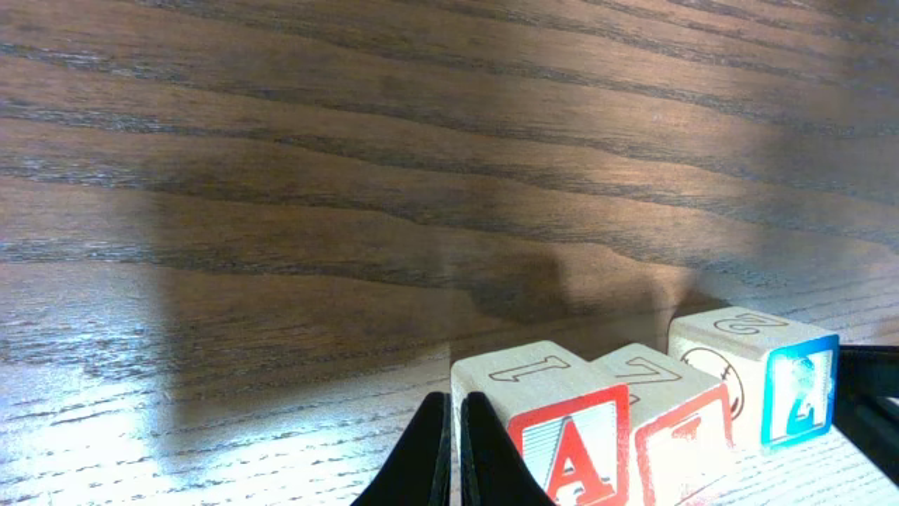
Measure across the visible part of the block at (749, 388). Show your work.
Physical size ~ 4.0 cm
Endpoints: (743, 448), (757, 312)
Size in pixels = sqrt((757 - 743)**2 + (448 - 312)**2) = 137 px
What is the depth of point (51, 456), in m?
0.086
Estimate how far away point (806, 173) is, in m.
0.154
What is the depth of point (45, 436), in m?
0.085
